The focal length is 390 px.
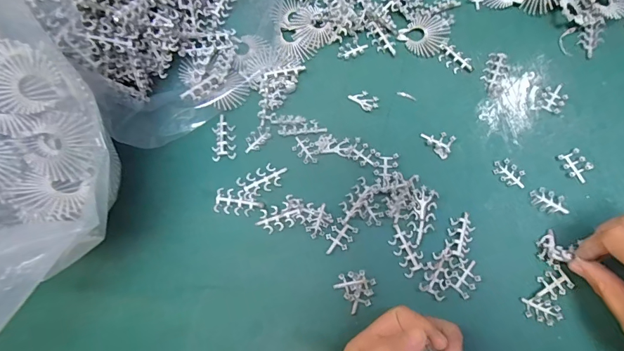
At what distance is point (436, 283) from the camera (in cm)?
29.7

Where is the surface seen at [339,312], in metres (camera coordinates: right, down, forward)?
(0.021, 0.103, 0.296)

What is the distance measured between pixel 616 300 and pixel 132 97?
38.0cm

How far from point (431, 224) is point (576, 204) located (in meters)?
0.119

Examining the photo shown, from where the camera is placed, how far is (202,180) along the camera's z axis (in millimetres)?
336

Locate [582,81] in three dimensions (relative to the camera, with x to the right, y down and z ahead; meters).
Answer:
(0.241, -0.084, 0.339)

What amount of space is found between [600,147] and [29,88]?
41.3cm

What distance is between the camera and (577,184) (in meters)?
0.312

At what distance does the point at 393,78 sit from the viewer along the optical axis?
0.351 m

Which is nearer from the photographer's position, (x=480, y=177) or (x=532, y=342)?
(x=532, y=342)

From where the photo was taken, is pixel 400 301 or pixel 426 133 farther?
pixel 426 133

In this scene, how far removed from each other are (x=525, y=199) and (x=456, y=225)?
0.062 metres

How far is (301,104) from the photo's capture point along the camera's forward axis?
13.74 inches

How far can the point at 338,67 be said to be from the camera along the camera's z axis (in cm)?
35.8

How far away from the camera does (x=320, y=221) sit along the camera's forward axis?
311 mm

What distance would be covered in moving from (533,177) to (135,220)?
0.328 m

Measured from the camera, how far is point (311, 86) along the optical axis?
35.4 centimetres

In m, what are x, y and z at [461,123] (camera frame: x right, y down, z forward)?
(0.130, -0.045, 0.337)

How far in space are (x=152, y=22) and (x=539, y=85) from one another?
333 mm

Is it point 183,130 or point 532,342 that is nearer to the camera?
point 532,342

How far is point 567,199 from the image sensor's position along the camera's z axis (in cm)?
30.6
